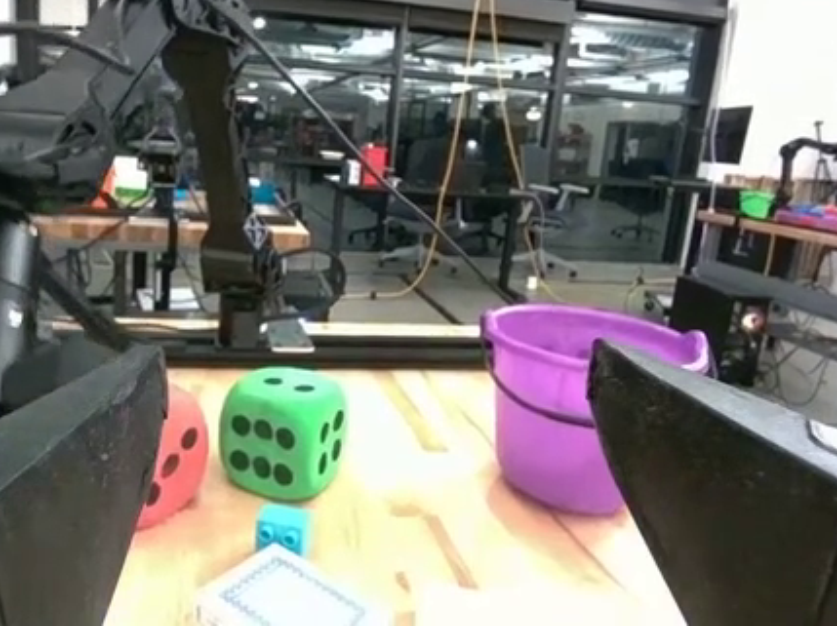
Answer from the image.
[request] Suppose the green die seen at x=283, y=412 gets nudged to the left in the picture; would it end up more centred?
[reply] No.
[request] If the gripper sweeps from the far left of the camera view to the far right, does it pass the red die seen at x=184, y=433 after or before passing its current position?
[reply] Before.
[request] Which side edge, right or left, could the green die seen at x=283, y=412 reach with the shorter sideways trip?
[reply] Left.
